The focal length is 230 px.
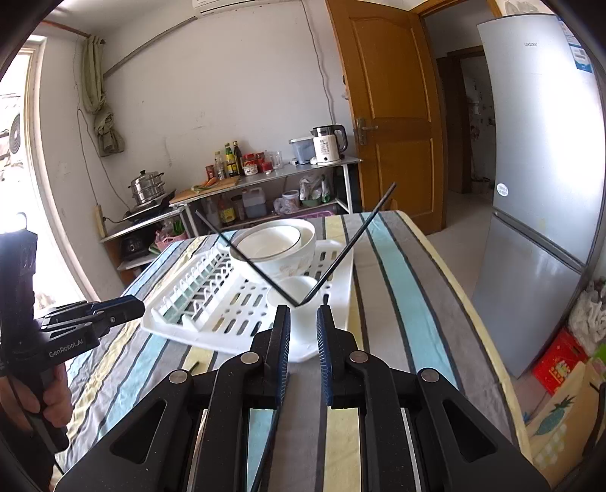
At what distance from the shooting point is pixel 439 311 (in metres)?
0.289

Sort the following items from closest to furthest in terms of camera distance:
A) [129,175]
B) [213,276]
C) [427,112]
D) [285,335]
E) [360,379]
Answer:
1. [360,379]
2. [285,335]
3. [213,276]
4. [427,112]
5. [129,175]

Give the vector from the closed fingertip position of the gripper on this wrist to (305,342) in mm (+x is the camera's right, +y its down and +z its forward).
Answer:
(4, 74, 148)

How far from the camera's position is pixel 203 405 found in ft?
0.212

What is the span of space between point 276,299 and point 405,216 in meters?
0.460

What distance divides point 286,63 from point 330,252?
1.665 m

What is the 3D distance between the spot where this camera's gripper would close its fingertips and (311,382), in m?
0.159

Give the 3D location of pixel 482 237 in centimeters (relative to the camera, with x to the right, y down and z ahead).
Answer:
(161.4, -14.4, 161.8)

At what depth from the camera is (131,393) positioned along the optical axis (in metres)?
0.230

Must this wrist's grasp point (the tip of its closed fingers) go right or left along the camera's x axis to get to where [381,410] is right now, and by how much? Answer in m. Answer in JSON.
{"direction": "right", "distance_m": 0.022}

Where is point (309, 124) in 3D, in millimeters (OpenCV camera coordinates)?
(60, -980, 1572)

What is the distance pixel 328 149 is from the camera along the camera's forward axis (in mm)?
1273

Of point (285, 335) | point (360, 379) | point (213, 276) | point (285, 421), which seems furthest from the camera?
point (213, 276)

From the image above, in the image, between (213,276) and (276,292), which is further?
(213,276)

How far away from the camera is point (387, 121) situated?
130.9 centimetres

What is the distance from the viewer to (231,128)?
1.493 m

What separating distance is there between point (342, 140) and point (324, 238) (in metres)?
1.004

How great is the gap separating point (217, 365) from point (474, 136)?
145.98 inches

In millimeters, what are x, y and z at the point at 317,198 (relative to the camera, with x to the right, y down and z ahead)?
(119, -414, 1710)

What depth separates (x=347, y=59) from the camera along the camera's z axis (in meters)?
1.073

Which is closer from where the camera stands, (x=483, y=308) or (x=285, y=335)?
(x=285, y=335)

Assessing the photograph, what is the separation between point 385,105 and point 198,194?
1329 mm

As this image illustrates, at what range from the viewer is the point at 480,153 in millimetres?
2392

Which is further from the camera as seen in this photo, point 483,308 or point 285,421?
point 483,308

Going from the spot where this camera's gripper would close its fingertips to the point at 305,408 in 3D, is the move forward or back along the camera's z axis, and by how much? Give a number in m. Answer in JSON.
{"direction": "forward", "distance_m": 0.084}

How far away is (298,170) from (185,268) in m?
1.012

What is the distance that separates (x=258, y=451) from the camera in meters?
0.170
